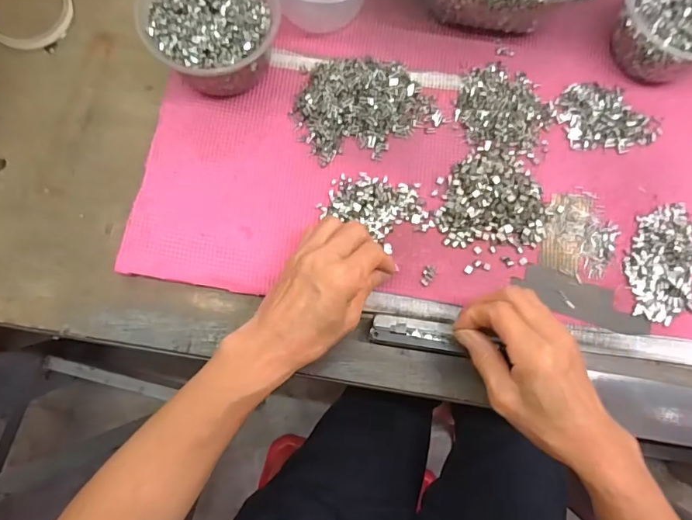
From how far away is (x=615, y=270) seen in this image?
1.282ft

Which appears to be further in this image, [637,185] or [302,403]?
[302,403]

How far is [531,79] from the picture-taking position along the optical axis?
17.52 inches

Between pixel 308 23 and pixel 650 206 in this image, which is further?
pixel 308 23

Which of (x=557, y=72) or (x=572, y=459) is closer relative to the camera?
(x=572, y=459)

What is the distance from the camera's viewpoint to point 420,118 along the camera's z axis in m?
0.430

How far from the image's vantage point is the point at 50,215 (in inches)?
16.35

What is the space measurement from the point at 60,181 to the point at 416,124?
0.329m

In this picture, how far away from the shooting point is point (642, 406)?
36.4 centimetres

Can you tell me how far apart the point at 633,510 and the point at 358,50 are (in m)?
0.440

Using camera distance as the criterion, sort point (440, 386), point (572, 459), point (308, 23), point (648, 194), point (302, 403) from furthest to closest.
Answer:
point (302, 403) → point (308, 23) → point (648, 194) → point (440, 386) → point (572, 459)

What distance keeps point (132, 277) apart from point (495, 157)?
339mm

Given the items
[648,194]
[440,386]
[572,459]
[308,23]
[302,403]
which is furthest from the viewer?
[302,403]

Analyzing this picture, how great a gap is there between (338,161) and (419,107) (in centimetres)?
9.2

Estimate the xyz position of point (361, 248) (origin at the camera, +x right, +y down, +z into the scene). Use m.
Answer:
(0.012, -0.007, 0.336)

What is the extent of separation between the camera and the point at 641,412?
1.192ft

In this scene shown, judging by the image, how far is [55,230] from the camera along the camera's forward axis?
1.347 feet

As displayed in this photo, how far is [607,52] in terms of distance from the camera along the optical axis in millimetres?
450

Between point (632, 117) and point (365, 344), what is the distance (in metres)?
0.330

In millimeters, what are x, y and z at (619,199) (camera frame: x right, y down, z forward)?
(252, -53, 412)

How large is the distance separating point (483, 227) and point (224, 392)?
0.836 ft

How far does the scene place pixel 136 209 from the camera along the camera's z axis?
402 millimetres

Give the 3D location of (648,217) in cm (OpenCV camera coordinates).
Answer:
(27.5, -3.6, 40.3)
